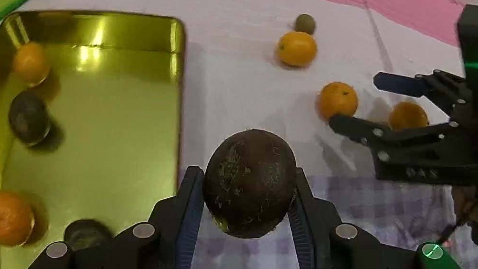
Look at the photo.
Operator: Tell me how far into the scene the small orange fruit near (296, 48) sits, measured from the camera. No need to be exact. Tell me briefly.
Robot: Around 28cm.
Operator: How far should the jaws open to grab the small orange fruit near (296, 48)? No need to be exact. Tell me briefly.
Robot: Approximately 4cm.
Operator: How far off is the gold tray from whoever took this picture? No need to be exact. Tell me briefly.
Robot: Estimated at 21cm.
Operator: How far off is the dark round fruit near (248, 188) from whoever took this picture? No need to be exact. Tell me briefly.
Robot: That's 10cm.
